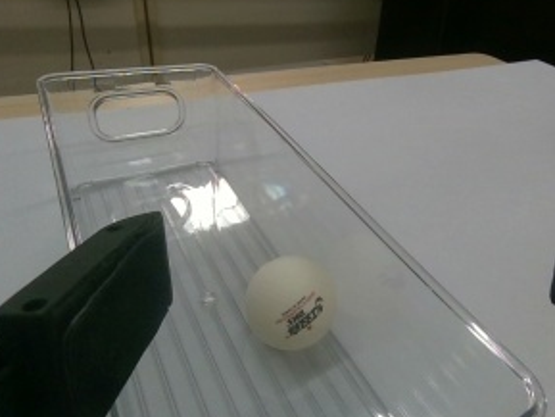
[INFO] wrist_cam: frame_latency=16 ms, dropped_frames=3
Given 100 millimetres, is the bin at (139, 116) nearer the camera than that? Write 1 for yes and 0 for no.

0

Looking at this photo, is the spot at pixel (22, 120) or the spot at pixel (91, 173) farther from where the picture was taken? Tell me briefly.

I think the spot at pixel (22, 120).

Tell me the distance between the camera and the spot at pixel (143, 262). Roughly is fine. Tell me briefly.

82 millimetres.

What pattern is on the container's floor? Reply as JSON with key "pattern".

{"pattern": "parallel ridges"}

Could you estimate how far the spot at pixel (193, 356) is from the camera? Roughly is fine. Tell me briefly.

It's 194 millimetres away.

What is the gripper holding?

The gripper doesn't appear to be holding anything.

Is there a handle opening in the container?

Yes, at the far end.

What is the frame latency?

16 ms

